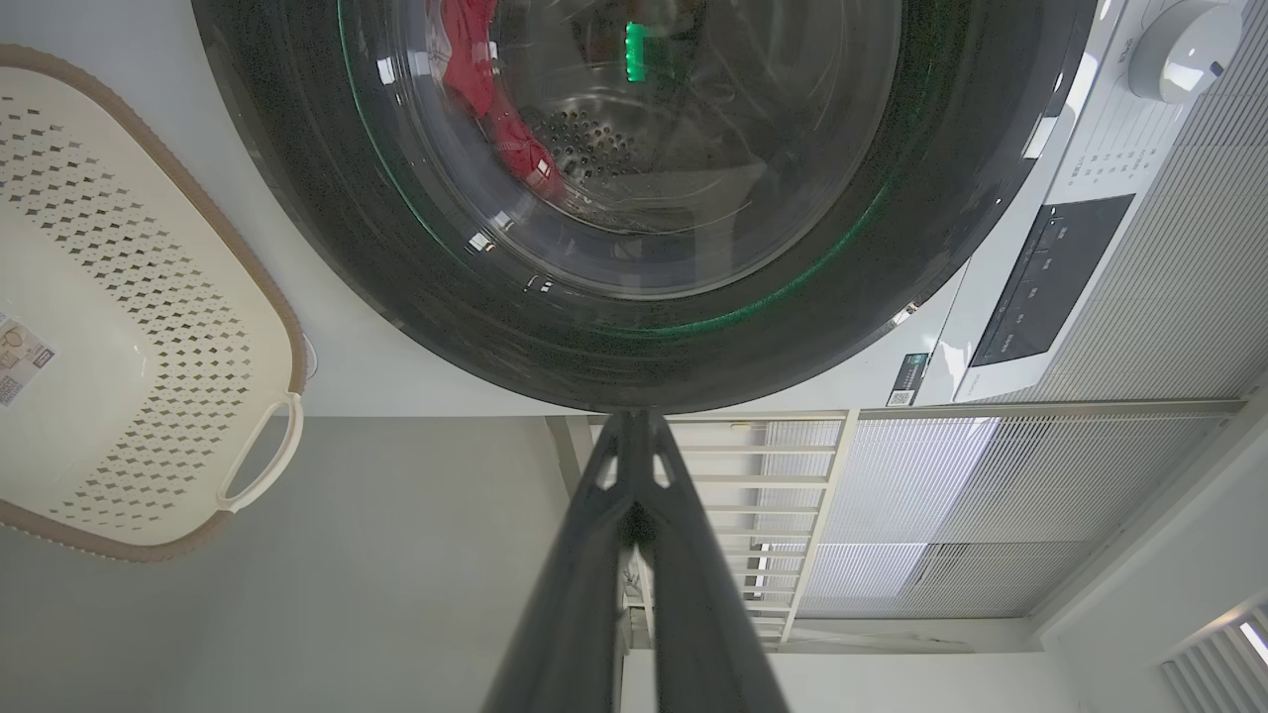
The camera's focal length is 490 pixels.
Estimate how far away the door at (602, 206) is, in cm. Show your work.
True size ~ 49.9 cm
Edge pixels: (282, 206), (1007, 206)
Size in pixels = 1007 - 282 = 725 px
Depth = focal length * true size / size in pixels = 490 * 49.9 / 725 = 33.7 cm
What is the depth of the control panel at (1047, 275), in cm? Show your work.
True size ~ 15.5 cm
Edge pixels: (1000, 363), (1089, 200)
Size in pixels = sqrt((1089 - 1000)**2 + (363 - 200)**2) = 186 px
Depth = focal length * true size / size in pixels = 490 * 15.5 / 186 = 40.8 cm
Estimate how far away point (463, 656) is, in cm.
107.3
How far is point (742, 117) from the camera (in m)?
0.350
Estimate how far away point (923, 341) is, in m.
0.434
